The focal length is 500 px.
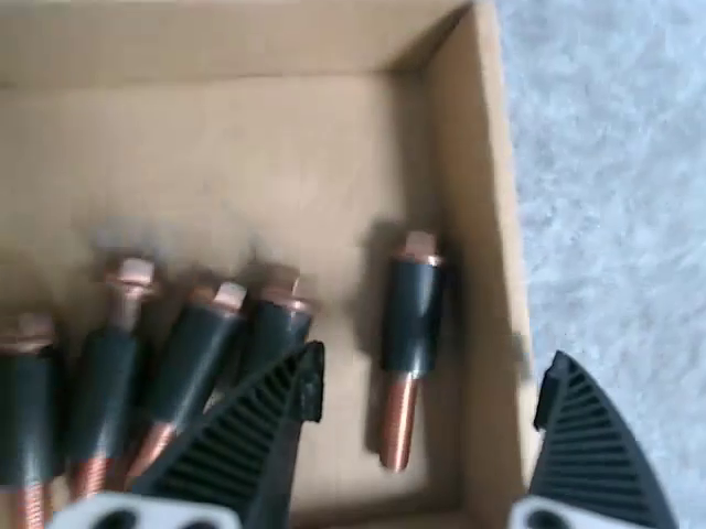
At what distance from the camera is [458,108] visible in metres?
0.156

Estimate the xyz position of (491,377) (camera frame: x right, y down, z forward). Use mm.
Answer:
(38, 34, 151)

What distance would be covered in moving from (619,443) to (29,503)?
15.2cm

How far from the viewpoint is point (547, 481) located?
85mm

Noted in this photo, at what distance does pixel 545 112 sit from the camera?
18.5cm

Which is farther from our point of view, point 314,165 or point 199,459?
point 314,165

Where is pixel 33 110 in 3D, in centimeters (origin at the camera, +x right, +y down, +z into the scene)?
(-10.5, -4.9, 15.8)

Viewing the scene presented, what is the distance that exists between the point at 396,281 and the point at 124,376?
86 mm

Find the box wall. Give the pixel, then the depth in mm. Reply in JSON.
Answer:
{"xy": [485, 277], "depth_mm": 150}

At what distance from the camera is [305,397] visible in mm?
113

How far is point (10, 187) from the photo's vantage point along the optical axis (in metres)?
0.156

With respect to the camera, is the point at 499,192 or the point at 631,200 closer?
the point at 499,192

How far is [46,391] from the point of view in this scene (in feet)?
0.462

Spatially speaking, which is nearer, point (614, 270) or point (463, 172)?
point (463, 172)

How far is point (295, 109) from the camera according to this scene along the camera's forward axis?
0.171 m

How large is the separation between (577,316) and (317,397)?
4.25 inches

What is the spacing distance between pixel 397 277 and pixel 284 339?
1.62 inches

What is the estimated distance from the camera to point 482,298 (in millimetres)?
153
